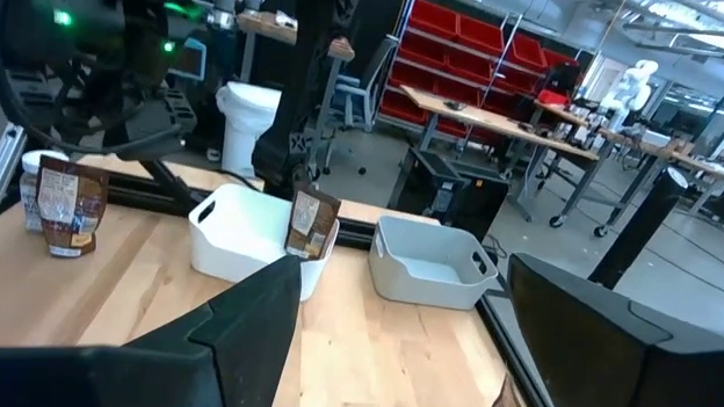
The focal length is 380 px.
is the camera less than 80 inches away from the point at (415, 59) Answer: No
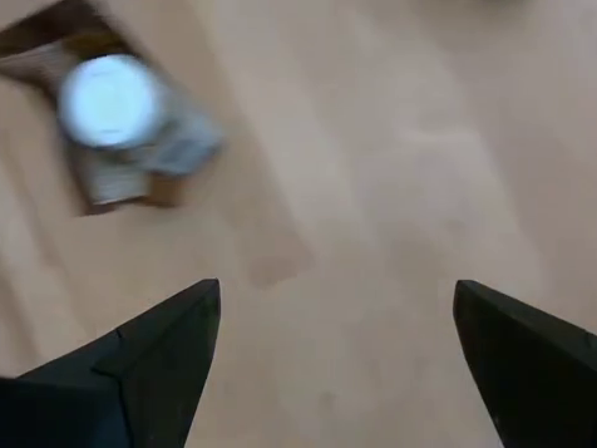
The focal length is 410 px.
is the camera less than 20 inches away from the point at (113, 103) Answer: Yes
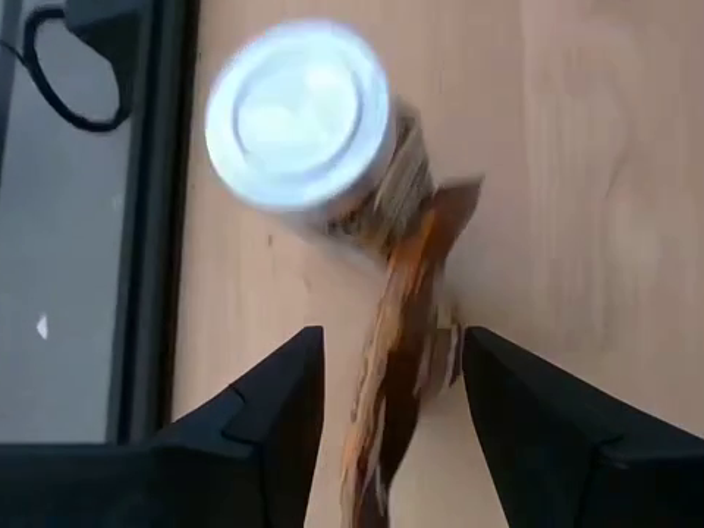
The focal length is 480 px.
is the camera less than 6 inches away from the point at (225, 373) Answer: No
